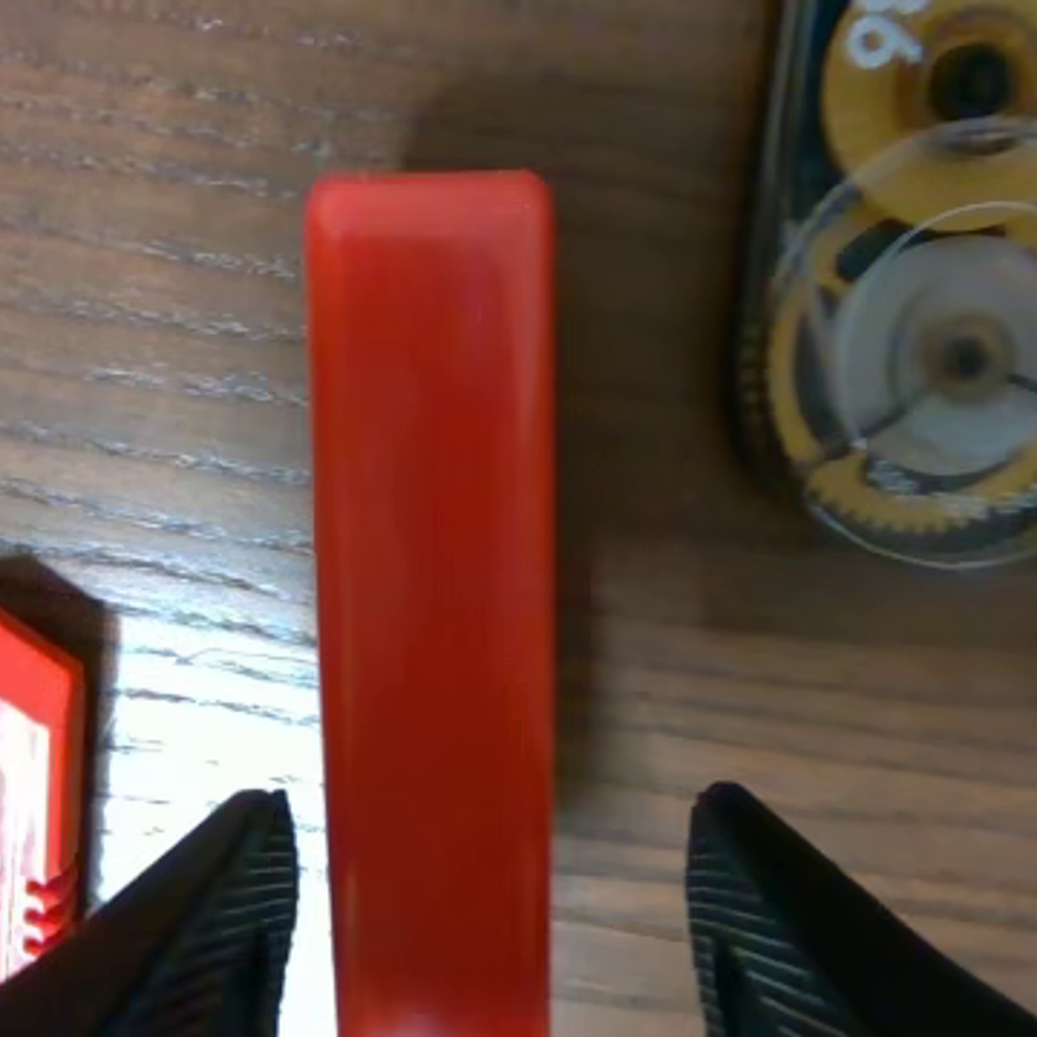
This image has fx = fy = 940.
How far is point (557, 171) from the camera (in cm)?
10.8
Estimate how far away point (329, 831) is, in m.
0.092
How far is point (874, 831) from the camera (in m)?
0.126
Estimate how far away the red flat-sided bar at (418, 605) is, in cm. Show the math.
Actual span ~ 2.2 cm
Edges: (320, 606), (551, 604)
Span in pixels = sqrt((551 - 320)**2 + (606 - 604)**2) = 231 px
Depth = focal length * actual span / span in pixels = 940 * 2.2 / 231 = 9.0 cm
